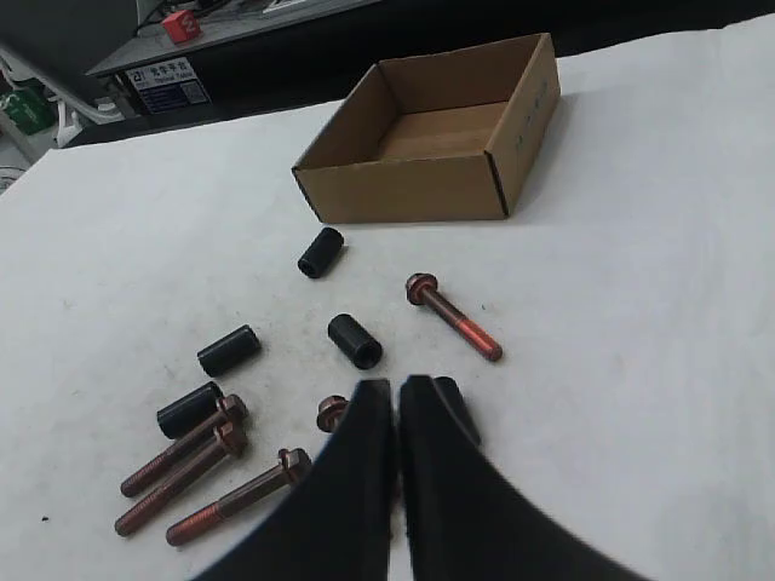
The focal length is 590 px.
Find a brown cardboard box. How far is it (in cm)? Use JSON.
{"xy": [434, 138], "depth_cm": 47.4}
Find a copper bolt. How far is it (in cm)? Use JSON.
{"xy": [230, 441], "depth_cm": 29.0}
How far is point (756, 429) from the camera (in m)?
0.215
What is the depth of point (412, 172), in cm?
36.5
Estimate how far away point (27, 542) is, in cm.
30.1
